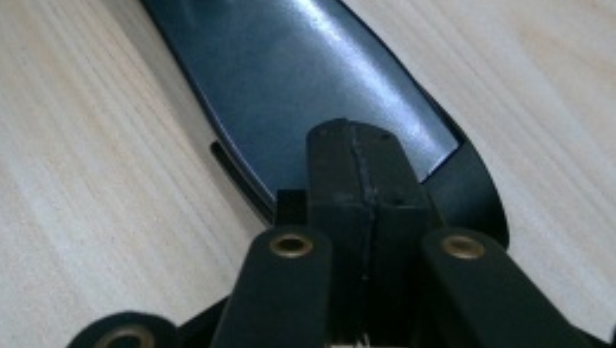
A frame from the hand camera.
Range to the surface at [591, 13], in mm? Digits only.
143
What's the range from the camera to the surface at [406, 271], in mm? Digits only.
79
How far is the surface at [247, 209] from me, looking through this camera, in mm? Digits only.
126
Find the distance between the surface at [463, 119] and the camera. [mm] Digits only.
134
